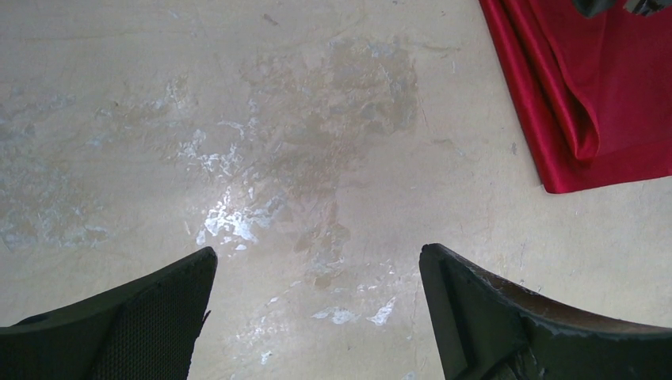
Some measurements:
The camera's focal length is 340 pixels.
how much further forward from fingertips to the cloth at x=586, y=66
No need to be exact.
Approximately 204 mm.
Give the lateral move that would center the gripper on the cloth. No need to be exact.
Right: 227 mm.
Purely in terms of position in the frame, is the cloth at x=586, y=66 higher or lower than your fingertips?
Higher.
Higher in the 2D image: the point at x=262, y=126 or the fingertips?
The point at x=262, y=126.
